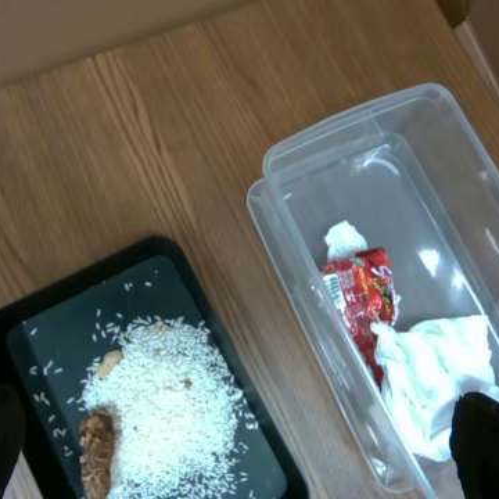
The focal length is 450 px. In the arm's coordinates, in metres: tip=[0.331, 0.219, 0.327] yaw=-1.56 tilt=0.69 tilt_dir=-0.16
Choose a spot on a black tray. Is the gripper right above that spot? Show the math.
Black tray: pixel (45, 347)
Spot straight below the gripper: (186, 365)
Offset right in the image ≈ -0.125 m
Offset up in the image ≈ 0.014 m
Image right, in the arm's axes = (cos(yaw), sin(yaw)) = (cos(-1.56), sin(-1.56)) = (0.011, -1.000)
Image up, in the arm's axes = (-sin(yaw), cos(yaw)) = (1.000, 0.011)
Move = offset right × image right + offset up × image up = -0.125 × (0.011, -1.000) + 0.014 × (1.000, 0.011) = (0.013, 0.125) m
Target = tip + move = (0.331, 0.219) + (0.013, 0.125) = (0.344, 0.344) m
Length of the move = √(0.013² + 0.125²) = 0.126 m
Lined up (within 0.02 m)? 0.126 ≥ 0.02, so no
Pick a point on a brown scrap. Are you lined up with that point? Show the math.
Brown scrap: pixel (96, 444)
Spot straight below the gripper: (186, 365)
Offset right in the image ≈ -0.074 m
Offset up in the image ≈ -0.065 m
Image right, in the arm's axes = (cos(yaw), sin(yaw)) = (cos(-1.56), sin(-1.56)) = (0.011, -1.000)
Image up, in the arm's axes = (-sin(yaw), cos(yaw)) = (1.000, 0.011)
Move = offset right × image right + offset up × image up = -0.074 × (0.011, -1.000) + (-0.065) × (1.000, 0.011) = (-0.066, 0.073) m
Target = tip + move = (0.331, 0.219) + (-0.066, 0.073) = (0.265, 0.292) m
Length of the move = √((-0.066)² + 0.073²) = 0.098 m
Lined up (within 0.02 m)? 0.098 ≥ 0.02, so no
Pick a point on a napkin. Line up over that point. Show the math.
Napkin: pixel (433, 374)
Spot straight below the gripper: (186, 365)
Offset right in the image ≈ 0.220 m
Offset up in the image ≈ -0.005 m
Image right, in the arm's axes = (cos(yaw), sin(yaw)) = (cos(-1.56), sin(-1.56)) = (0.011, -1.000)
Image up, in the arm's axes = (-sin(yaw), cos(yaw)) = (1.000, 0.011)
Move = offset right × image right + offset up × image up = 0.220 × (0.011, -1.000) + (-0.005) × (1.000, 0.011) = (-0.003, -0.220) m
Target = tip + move = (0.331, 0.219) + (-0.003, -0.220) = (0.328, -0.001) m
Length of the move = √((-0.003)² + (-0.220)²) = 0.220 m
Lined up already (within 0.02 m)? 0.220 ≥ 0.02, so no
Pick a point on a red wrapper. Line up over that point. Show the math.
Red wrapper: pixel (356, 283)
Spot straight below the gripper: (186, 365)
Offset right in the image ≈ 0.151 m
Offset up in the image ≈ 0.075 m
Image right, in the arm's axes = (cos(yaw), sin(yaw)) = (cos(-1.56), sin(-1.56)) = (0.011, -1.000)
Image up, in the arm's axes = (-sin(yaw), cos(yaw)) = (1.000, 0.011)
Move = offset right × image right + offset up × image up = 0.151 × (0.011, -1.000) + 0.075 × (1.000, 0.011) = (0.077, -0.150) m
Target = tip + move = (0.331, 0.219) + (0.077, -0.150) = (0.408, 0.069) m
Length of the move = √(0.077² + (-0.150)²) = 0.169 m
Lined up already (within 0.02 m)? 0.169 ≥ 0.02, so no
